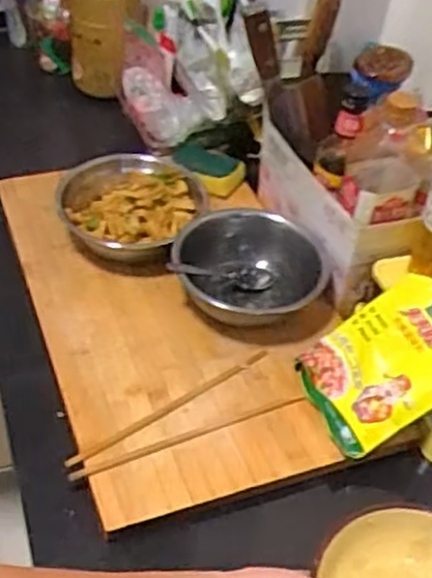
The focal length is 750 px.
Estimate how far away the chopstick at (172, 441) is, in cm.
75.5
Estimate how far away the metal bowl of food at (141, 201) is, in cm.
96.5
